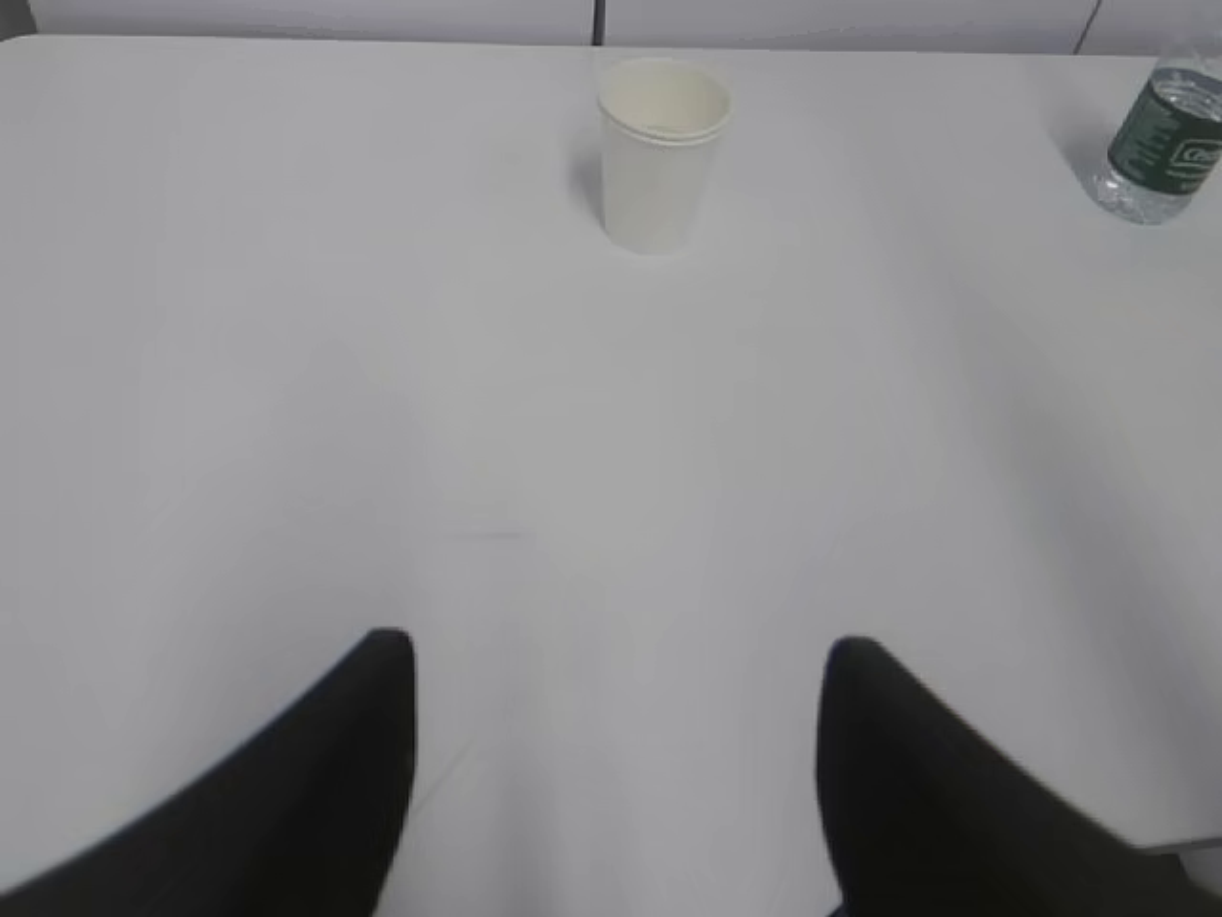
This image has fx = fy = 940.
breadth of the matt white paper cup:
6 centimeters
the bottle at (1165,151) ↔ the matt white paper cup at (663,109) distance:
30 centimeters
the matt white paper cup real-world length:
10 centimeters
